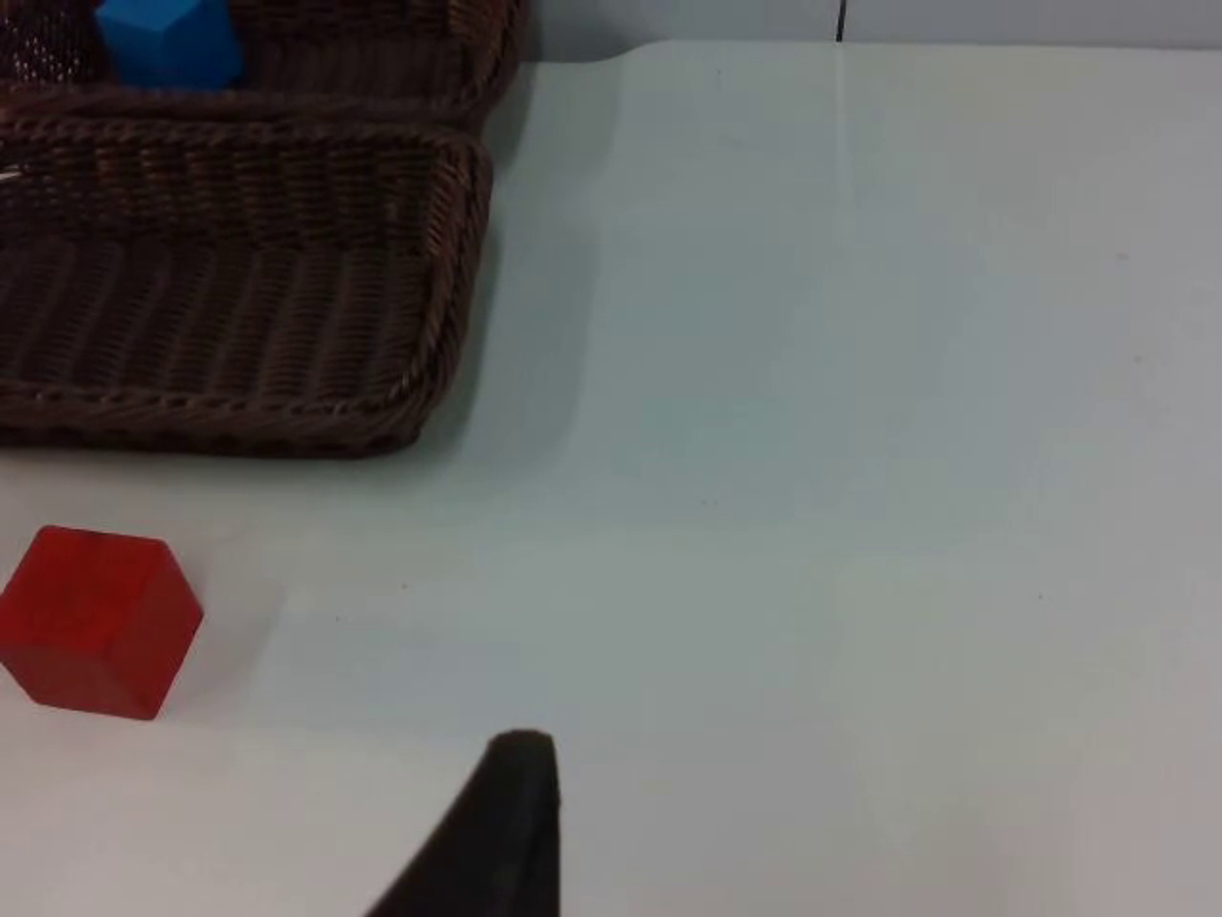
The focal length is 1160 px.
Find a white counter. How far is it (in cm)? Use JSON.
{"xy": [860, 384], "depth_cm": 53.1}
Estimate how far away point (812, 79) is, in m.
0.691
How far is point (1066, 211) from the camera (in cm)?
60.6
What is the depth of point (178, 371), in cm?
53.0
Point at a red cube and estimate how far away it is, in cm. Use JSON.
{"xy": [100, 621], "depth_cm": 40.4}
